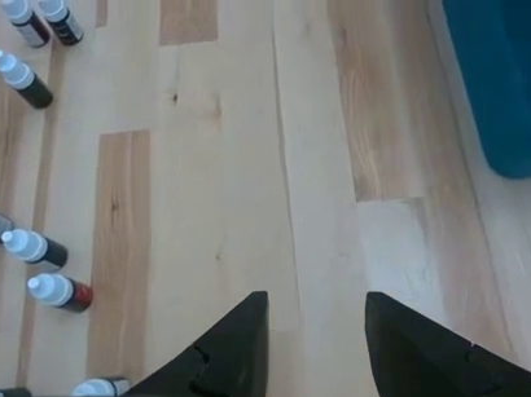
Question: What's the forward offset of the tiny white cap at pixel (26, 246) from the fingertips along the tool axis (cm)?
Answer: 12.6 cm.

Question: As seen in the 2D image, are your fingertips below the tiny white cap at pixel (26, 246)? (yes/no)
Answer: Yes.

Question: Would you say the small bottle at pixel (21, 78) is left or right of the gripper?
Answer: Left.

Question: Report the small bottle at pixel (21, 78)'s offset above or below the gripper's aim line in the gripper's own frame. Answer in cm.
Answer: Up: 5.6 cm.

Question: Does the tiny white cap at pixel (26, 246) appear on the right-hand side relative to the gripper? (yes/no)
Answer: No.

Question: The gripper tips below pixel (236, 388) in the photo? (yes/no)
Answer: No.

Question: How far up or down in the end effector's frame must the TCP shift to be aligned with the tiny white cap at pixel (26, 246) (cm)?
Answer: Down: 3.5 cm.

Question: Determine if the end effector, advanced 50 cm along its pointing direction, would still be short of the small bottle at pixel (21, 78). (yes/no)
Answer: No.

